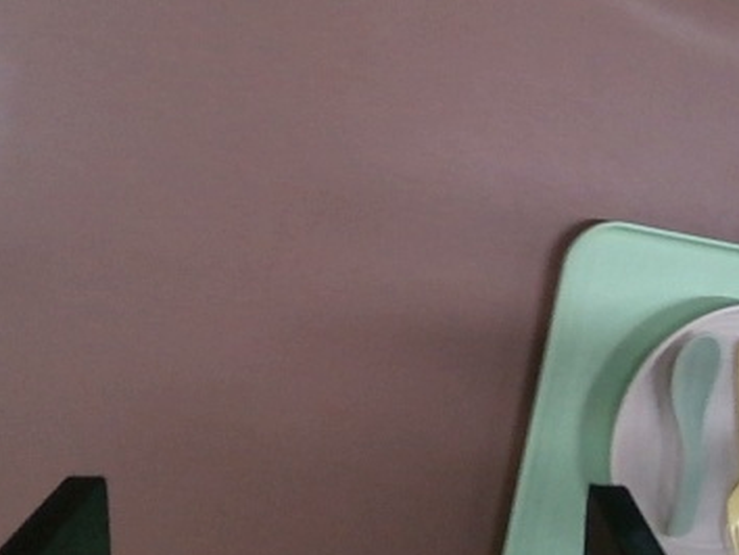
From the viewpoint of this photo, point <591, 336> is 0.53 meters away.
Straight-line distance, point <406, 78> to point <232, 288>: 0.16 meters.
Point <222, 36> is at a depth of 0.46 meters.
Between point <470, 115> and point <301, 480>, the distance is 0.25 meters.
